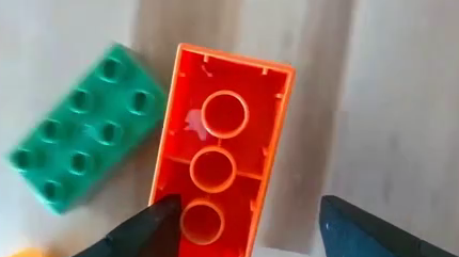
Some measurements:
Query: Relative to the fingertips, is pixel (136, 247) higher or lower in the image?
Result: lower
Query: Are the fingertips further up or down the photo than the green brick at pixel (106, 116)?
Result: down
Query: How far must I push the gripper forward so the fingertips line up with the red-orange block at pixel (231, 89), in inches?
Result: ~0.4 in
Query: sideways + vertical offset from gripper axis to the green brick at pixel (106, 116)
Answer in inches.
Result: 2.1 in left; 1.0 in up
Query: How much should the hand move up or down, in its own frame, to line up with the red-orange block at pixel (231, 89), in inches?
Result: 1.5 in up
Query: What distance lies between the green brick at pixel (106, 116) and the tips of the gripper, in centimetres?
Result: ~6.5 cm
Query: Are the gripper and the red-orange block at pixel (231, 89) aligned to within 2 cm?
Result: no
